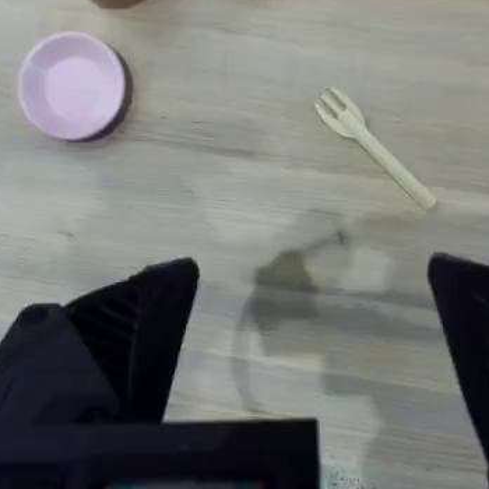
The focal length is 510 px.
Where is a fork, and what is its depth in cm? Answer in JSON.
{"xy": [338, 111], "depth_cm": 36.7}
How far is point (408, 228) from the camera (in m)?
0.37
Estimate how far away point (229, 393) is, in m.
0.37
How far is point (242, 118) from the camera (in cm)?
37.5
